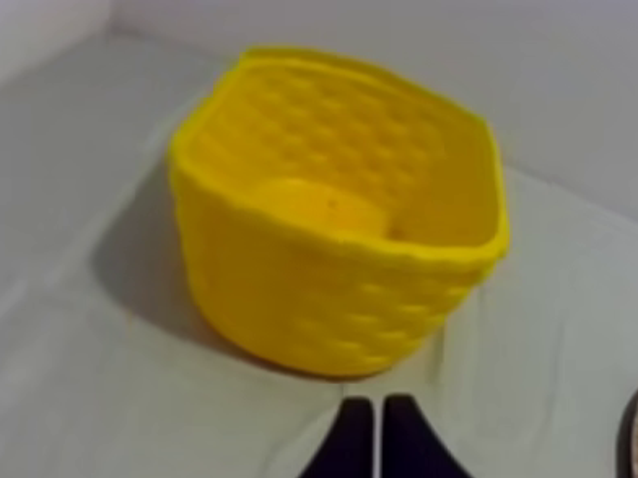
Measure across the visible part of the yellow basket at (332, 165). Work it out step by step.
True size ≈ 18.1 cm
Edges: (172, 143), (474, 285)
Size in the image = √((474 − 172)² + (285 − 143)²) = 334 px
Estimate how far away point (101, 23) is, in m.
0.65
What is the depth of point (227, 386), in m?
0.36
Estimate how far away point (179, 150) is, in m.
0.31
